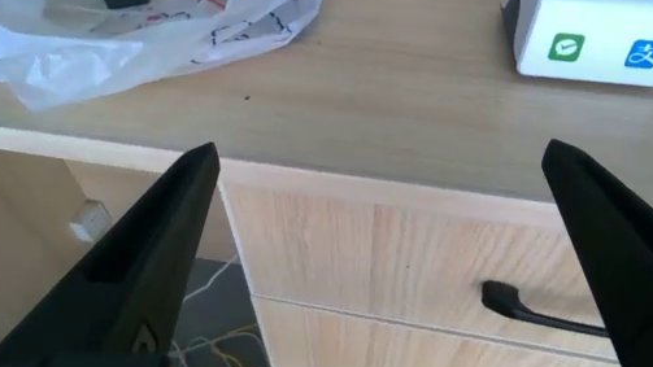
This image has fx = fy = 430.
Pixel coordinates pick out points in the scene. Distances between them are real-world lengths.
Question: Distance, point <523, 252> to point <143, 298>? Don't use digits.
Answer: Nineteen centimetres.

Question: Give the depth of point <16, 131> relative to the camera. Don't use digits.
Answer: Twenty-three centimetres.

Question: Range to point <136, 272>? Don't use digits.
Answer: Eight centimetres.

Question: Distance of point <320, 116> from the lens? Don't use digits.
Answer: Twenty-three centimetres.

